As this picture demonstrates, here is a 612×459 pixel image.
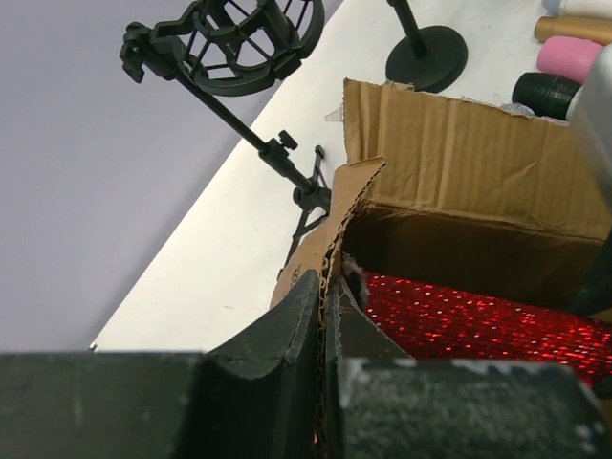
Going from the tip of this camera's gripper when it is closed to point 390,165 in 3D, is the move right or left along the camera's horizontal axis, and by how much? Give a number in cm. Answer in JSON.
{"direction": "right", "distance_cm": 3.7}

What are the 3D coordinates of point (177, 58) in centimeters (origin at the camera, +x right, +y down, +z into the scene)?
(-8.1, -10.9, 27.2)

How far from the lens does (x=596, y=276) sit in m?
0.174

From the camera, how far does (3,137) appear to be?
0.495 meters

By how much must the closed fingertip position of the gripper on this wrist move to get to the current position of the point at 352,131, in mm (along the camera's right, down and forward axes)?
(16, -68, 58)

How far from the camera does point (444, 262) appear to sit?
26.1 cm

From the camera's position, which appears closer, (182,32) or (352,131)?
(352,131)

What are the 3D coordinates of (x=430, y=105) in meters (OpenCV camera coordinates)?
(0.065, -0.064, 0.211)

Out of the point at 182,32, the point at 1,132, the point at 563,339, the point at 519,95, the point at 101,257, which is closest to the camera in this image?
the point at 563,339

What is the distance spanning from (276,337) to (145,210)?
24.22 inches

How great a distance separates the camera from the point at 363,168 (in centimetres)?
15.8

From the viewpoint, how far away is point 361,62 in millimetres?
612

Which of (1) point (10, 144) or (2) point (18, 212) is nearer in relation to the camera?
(1) point (10, 144)

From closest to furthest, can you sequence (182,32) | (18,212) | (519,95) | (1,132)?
(182,32) < (519,95) < (1,132) < (18,212)

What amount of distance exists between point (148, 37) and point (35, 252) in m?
0.417

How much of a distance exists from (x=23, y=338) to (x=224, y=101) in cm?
45.0

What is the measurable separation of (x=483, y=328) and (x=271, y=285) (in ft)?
1.272

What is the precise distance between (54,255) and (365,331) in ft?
2.026

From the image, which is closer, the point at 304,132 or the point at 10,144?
the point at 10,144

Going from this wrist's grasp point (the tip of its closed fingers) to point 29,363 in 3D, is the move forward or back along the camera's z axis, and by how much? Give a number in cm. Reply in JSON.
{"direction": "back", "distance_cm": 11.4}

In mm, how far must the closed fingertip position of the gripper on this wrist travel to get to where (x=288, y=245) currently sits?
404

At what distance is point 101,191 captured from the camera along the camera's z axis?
1.954 feet

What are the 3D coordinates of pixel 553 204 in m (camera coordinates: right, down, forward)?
(0.147, -0.015, 0.234)

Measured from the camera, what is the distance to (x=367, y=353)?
77 mm

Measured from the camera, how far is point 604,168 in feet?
0.301

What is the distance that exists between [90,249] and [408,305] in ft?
1.872

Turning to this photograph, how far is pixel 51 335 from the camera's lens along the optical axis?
64.4cm
